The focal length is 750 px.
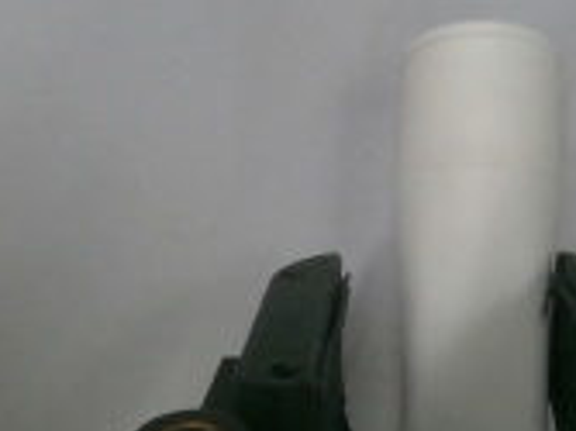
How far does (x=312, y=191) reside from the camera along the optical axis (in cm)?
12.6

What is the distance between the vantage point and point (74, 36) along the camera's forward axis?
140 mm

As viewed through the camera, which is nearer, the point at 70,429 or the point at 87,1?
the point at 70,429

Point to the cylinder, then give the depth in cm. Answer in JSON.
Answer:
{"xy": [477, 308], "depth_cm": 8.3}

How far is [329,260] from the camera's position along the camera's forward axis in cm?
10.8

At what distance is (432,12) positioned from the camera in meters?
0.133

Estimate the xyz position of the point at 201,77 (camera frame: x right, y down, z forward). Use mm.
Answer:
(-15, -24, 135)

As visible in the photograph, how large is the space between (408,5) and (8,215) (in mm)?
78

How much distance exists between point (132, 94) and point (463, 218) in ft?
0.219

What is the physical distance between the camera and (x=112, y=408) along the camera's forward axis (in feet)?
0.395

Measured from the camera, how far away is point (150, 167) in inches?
5.17

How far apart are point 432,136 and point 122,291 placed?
0.057 meters

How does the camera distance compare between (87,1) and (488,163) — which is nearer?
(488,163)

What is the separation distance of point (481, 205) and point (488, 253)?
0.014m

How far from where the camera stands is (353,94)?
130 millimetres

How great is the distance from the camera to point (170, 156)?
13.1 cm

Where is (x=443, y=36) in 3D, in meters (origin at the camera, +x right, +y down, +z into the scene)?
(0.022, -0.025, 0.107)
